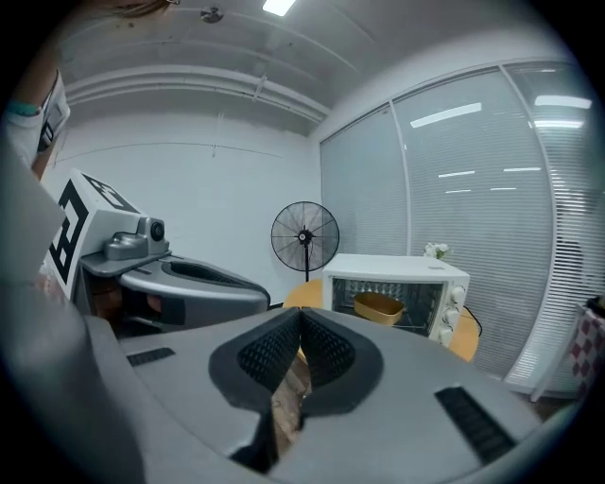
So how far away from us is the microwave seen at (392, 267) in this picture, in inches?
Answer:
14.6 in
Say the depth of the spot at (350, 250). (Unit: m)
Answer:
1.518 m
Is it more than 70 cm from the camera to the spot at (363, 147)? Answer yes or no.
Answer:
Yes
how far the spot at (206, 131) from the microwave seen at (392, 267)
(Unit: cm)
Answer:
215.9 cm
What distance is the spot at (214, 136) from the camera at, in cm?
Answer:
132.5 cm
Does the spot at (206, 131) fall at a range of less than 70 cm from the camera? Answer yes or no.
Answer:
No
